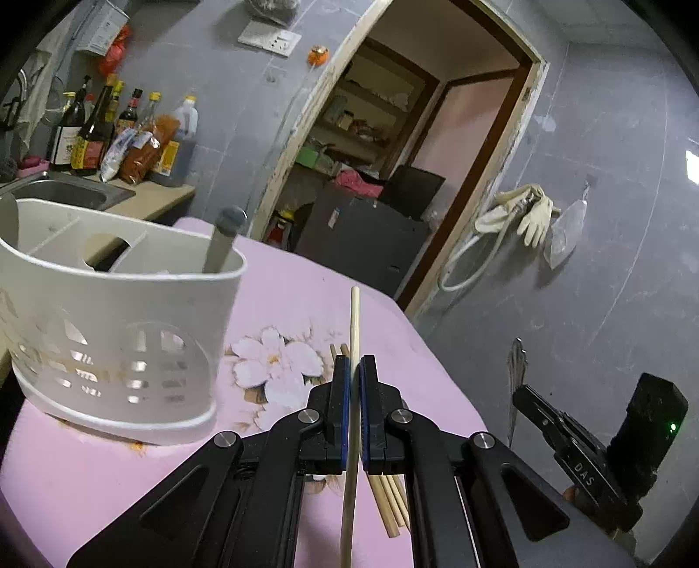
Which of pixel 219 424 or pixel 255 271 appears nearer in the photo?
pixel 219 424

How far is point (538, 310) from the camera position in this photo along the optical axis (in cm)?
73.8

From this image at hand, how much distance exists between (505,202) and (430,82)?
159.4 cm

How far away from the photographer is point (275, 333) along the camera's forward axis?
0.295m

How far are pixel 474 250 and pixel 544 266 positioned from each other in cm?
31.6

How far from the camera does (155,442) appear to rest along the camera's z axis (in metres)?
0.122

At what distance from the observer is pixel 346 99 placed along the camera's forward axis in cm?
169.2

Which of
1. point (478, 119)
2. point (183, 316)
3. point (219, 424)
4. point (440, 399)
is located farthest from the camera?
point (478, 119)

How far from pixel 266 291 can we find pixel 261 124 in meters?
0.566

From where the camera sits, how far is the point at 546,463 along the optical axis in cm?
52.4

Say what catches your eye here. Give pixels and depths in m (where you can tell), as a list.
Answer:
- pink table (315,284): 0.449 m
- pale wooden chopstick (355,323): 0.158 m
- sink (57,192)
- white slotted utensil holder (118,337)
- grey handle (223,240): 0.137 m

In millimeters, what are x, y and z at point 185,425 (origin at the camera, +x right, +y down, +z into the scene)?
(-108, 85, 135)

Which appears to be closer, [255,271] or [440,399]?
[440,399]

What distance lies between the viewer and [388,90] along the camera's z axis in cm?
171.1

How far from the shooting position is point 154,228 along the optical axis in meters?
0.129

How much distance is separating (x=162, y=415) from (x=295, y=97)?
807mm

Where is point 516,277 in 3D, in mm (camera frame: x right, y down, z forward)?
(602, -64, 846)

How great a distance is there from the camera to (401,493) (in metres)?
0.179
